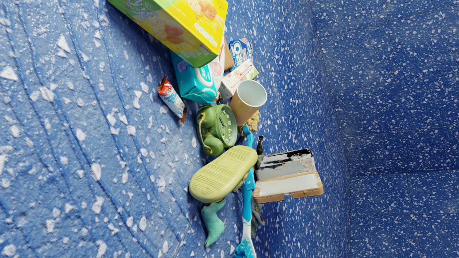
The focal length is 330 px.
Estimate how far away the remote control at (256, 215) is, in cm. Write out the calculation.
Edges: (253, 199), (253, 238)
Real size parallel to the image plane ≈ 11.3 cm
Size in the image = 238 − 199 = 39 px
Depth = focal length × real size / size in the image = 330 × 11.3 / 39 = 95.6 cm
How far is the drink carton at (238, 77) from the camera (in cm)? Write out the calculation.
Edges: (220, 93), (253, 65)
Real size parallel to the image plane ≈ 11.6 cm
Size in the image = √((253 − 220)² + (93 − 65)²) = 43 px
Depth = focal length × real size / size in the image = 330 × 11.6 / 43 = 89.0 cm
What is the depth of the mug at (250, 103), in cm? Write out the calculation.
Edges: (262, 85), (234, 114)
Real size parallel to the image plane ≈ 10.3 cm
Size in the image = √((262 − 234)² + (114 − 85)²) = 40 px
Depth = focal length × real size / size in the image = 330 × 10.3 / 40 = 85.0 cm
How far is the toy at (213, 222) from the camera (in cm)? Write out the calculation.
Edges: (211, 203), (209, 246)
Real size parallel to the image plane ≈ 9.6 cm
Size in the image = √((211 − 209)² + (246 − 203)²) = 43 px
Depth = focal length × real size / size in the image = 330 × 9.6 / 43 = 73.7 cm
